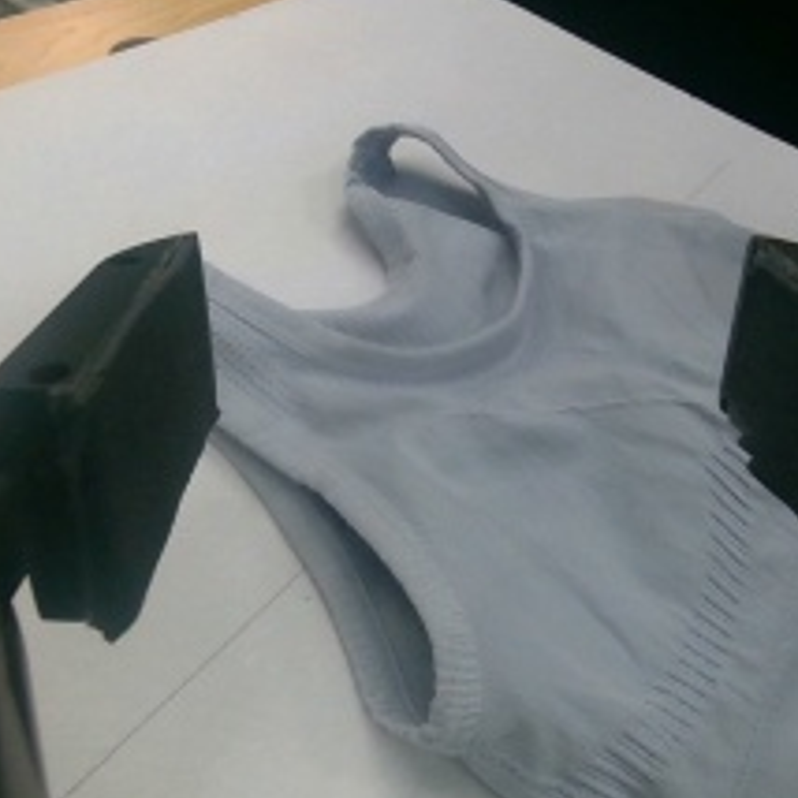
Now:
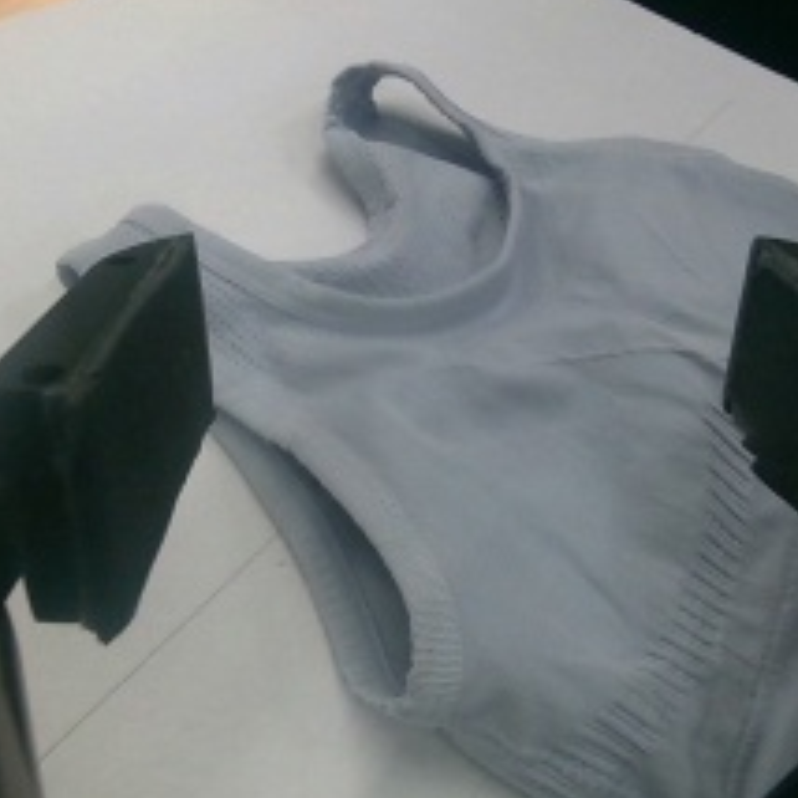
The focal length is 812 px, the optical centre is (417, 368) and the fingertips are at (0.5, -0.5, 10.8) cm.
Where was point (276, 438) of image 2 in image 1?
[303, 479]
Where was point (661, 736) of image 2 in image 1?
[668, 766]
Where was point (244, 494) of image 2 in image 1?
[271, 531]
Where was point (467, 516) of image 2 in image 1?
[484, 555]
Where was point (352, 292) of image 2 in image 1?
[373, 341]
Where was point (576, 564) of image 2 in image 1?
[587, 603]
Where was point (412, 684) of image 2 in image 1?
[434, 712]
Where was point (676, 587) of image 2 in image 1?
[681, 626]
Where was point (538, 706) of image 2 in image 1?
[553, 736]
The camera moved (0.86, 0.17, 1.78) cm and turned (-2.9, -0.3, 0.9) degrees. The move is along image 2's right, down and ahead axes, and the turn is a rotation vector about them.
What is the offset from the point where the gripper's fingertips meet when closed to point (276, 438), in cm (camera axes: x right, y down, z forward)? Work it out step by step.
In image 1: (303, 479)
Lens distortion: small
Without the rotation = (303, 479) rotated by (2.9, 0.3, -0.9) degrees = (309, 439)
Parallax in x = 309 - 276 = 33 px
Pixels from centre = 309 - 417 = -108 px
Depth = (focal length * move right - pixels from centre * move ahead) / parallax = (812 * 0.86 - (-108) * 1.78) / 33 = (698.32 - (-192.24)) / 33 = 890.56 / 33 = 27.0 cm
Right of the camera = (x - centre x) * depth / focal length = (276 - 417) * 27.0 / 812 = -4.7 cm
Down from the camera = (y - centre y) * depth / focal length = (438 - 368) * 27.0 / 812 = 2.3 cm
From the fingertips = (right, down, depth) - fingertips = (-4.7, 2.3, 27.0) - (0.5, -0.5, 10.8) = (-5.2, 2.8, 16.2) cm
Would the fingertips close on that exact spot? no
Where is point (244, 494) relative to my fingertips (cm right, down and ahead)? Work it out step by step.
In image 1: (271, 531)
Lens distortion: small
Without the rotation = (271, 531) rotated by (2.9, 0.3, -0.9) degrees = (279, 491)
Parallax in x = 279 - 244 = 35 px
Pixels from centre = 279 - 417 = -138 px
Depth = (focal length * move right - pixels from centre * move ahead) / parallax = (812 * 0.86 - (-138) * 1.78) / 35 = (698.32 - (-245.64)) / 35 = 943.96 / 35 = 27.0 cm
Right of the camera = (x - centre x) * depth / focal length = (244 - 417) * 27.0 / 812 = -5.8 cm
Down from the camera = (y - centre y) * depth / focal length = (494 - 368) * 27.0 / 812 = 4.2 cm
From the fingertips = (right, down, depth) - fingertips = (-5.8, 4.2, 27.0) - (0.5, -0.5, 10.8) = (-6.3, 4.7, 16.2) cm
Would the fingertips close on that exact spot? no
